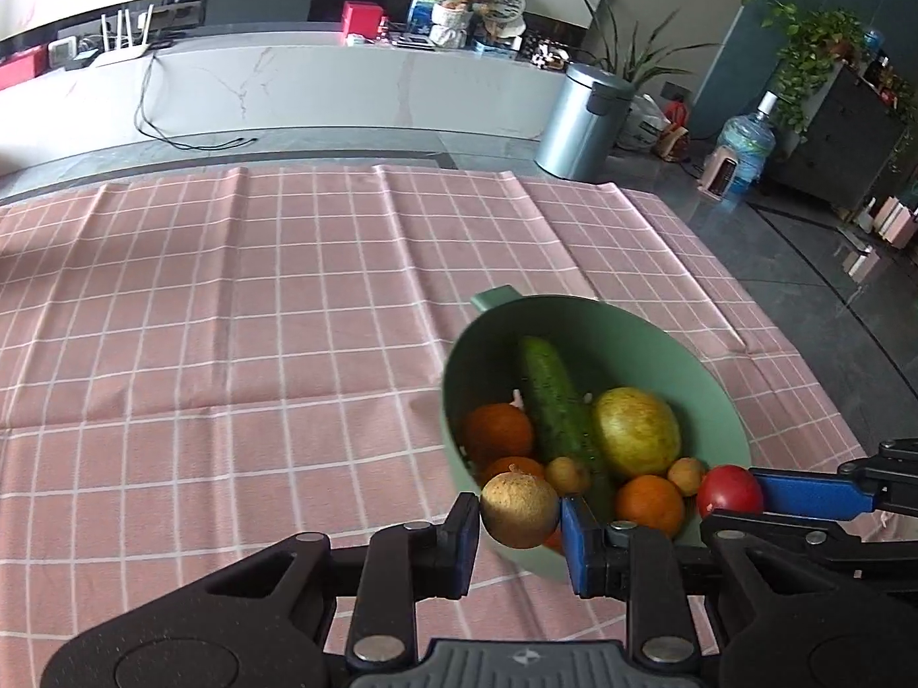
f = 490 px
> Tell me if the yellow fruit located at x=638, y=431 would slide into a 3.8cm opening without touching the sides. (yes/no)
no
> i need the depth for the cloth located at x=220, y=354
30.9cm
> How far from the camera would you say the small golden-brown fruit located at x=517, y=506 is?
14.6cm
